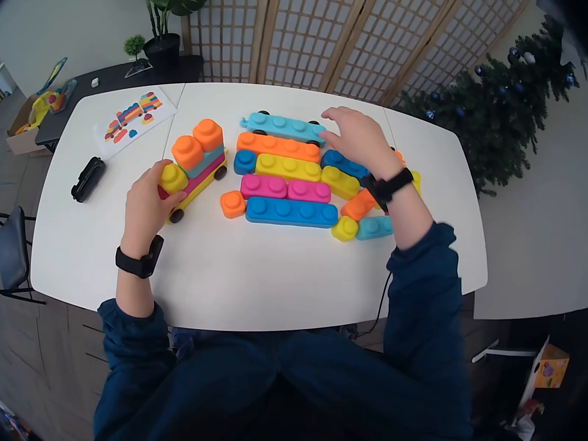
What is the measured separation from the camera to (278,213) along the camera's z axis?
0.411 m

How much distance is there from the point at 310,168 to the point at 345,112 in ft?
0.478

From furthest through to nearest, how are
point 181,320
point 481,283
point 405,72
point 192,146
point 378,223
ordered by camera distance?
point 405,72
point 481,283
point 378,223
point 181,320
point 192,146

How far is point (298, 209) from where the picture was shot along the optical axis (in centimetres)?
42.0

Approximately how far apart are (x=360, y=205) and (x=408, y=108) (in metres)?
0.984

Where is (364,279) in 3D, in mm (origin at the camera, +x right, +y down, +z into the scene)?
(153, 126, 459)

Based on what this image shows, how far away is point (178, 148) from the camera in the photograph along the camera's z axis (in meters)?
0.299

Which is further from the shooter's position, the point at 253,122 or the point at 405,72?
the point at 405,72

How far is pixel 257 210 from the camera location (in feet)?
1.332

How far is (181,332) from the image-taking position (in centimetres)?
42.0

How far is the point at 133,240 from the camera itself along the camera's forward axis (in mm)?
251

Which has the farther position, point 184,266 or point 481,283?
point 481,283

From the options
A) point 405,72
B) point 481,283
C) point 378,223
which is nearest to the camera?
point 378,223

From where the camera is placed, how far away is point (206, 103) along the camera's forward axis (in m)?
0.487

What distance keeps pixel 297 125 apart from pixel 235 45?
2.562ft

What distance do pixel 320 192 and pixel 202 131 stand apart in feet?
0.807

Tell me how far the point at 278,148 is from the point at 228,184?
12.5 cm

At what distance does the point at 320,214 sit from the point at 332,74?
1031mm

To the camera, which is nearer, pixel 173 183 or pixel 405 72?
pixel 173 183

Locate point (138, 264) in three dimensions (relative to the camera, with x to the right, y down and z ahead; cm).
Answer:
(-20.8, 6.2, 25.0)

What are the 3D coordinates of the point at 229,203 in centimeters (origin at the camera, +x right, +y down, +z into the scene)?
(-11.6, -3.1, 39.6)

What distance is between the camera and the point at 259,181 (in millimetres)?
417

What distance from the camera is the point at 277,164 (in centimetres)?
43.9
